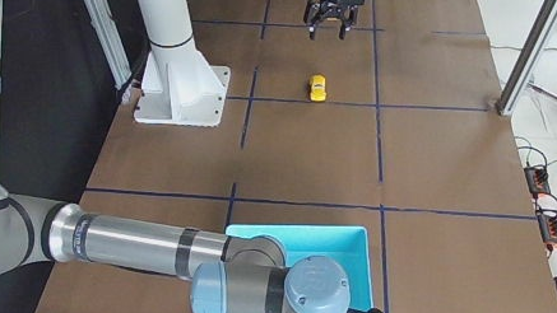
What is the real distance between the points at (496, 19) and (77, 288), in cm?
183.7
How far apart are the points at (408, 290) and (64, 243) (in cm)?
74.0
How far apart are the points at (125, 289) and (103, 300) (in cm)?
5.3
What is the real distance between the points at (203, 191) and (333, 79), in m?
0.60
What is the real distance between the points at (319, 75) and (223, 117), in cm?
33.9
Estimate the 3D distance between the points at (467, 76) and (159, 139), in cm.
100.7
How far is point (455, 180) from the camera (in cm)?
129.7
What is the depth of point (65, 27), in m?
1.28
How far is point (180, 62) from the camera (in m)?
1.32
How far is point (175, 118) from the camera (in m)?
1.41
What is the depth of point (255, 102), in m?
1.47
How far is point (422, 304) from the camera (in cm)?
108.3
